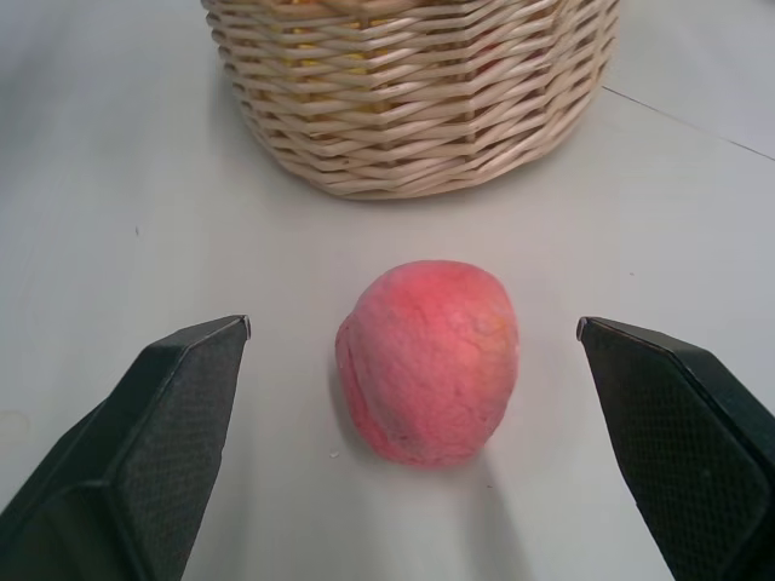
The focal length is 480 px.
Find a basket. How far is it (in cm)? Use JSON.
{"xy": [375, 97], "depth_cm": 18.6}
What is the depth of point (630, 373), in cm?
8.2
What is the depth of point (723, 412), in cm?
6.1
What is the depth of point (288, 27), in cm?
17.7
